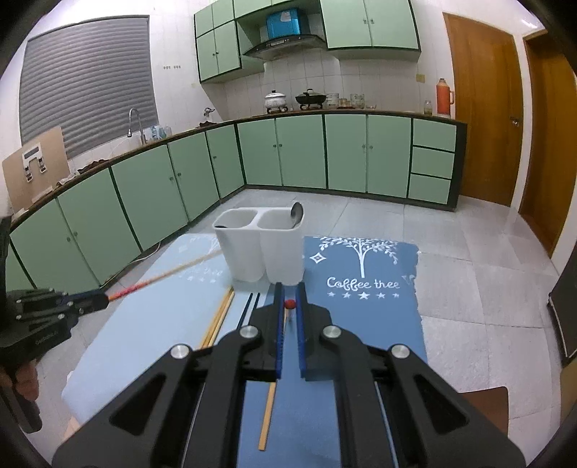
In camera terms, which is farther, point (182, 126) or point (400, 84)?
point (182, 126)

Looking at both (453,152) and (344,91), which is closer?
(453,152)

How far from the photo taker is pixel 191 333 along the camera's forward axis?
31.4cm

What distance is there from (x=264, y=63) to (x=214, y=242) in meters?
2.511

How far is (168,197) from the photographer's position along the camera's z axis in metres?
1.516

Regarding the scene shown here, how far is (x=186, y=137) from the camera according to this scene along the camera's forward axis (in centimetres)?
153.9

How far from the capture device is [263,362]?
0.213ft

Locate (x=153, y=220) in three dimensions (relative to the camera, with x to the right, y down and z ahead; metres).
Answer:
(-1.026, -0.116, 1.434)

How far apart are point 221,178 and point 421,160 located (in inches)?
70.99

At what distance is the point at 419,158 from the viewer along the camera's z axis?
1455mm

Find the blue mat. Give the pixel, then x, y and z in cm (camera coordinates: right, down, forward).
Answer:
(360, 309), at (11.5, 12.0, 33.1)

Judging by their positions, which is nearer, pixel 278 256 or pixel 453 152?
pixel 278 256

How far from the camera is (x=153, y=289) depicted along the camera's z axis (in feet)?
1.333

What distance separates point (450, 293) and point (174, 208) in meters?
1.942

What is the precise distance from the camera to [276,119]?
183.7 centimetres

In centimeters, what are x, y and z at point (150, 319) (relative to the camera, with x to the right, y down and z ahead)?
(-26.2, 15.8, 33.7)

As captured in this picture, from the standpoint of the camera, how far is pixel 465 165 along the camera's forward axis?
1.672 metres

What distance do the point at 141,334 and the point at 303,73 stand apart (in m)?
2.566
